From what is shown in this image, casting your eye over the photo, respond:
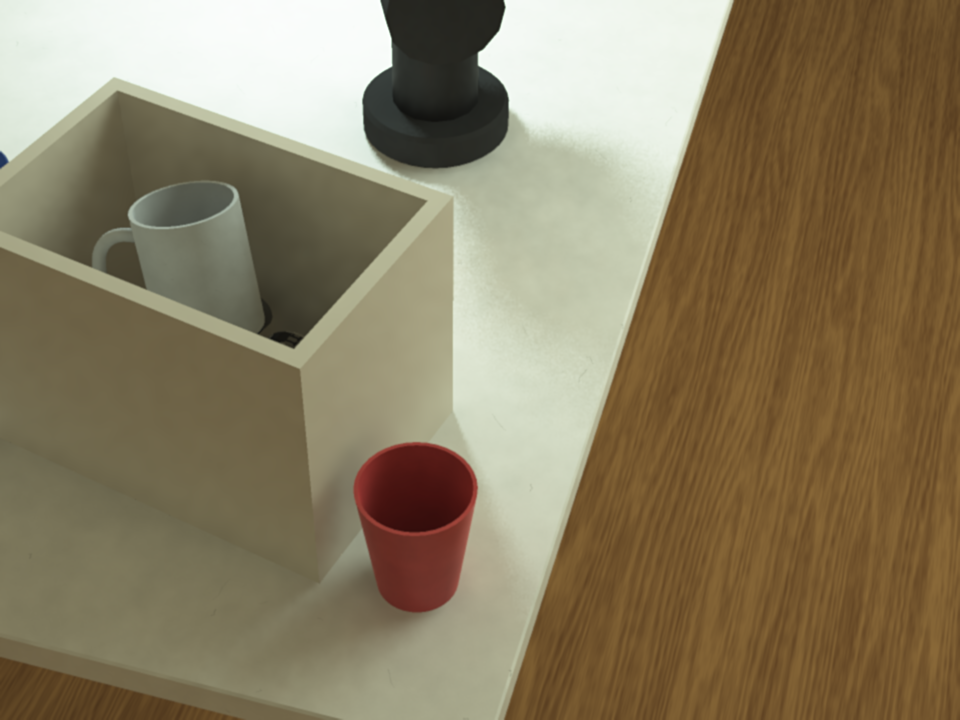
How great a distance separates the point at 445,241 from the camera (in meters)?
1.190

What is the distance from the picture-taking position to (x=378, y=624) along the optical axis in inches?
46.29

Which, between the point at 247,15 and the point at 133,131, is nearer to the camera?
the point at 133,131

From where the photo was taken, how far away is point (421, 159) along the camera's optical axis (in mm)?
1542

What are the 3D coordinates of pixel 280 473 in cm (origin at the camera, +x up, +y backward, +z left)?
(-7.8, -113.5, 13.7)

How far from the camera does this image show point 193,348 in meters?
1.091

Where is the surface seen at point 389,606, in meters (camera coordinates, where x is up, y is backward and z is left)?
(-0.177, -1.187, 0.065)

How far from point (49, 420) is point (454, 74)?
1.667 ft

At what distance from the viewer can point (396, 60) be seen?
1524 millimetres

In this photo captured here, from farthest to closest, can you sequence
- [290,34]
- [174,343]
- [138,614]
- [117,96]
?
[290,34] > [117,96] > [138,614] > [174,343]

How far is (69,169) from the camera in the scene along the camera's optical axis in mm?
1241

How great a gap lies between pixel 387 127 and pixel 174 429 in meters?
0.477

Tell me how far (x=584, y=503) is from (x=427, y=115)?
819 millimetres

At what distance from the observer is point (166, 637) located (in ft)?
3.824

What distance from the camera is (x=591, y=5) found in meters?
1.757

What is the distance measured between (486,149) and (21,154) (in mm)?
494

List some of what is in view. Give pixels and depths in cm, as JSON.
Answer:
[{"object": "cup", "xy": [416, 504], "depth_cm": 119.6}]

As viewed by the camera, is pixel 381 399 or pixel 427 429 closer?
pixel 381 399
